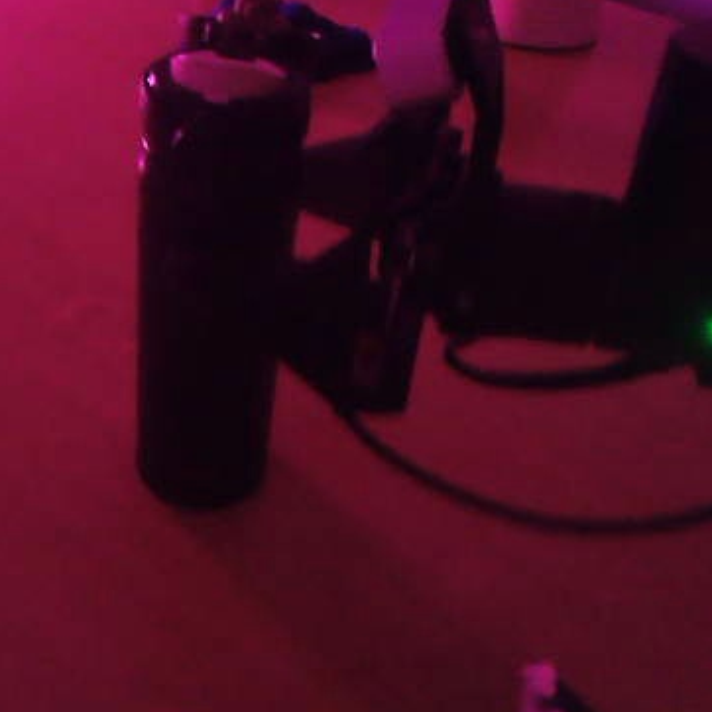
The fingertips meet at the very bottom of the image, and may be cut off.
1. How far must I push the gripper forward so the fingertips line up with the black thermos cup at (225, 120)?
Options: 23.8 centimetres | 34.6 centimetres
23.8 centimetres
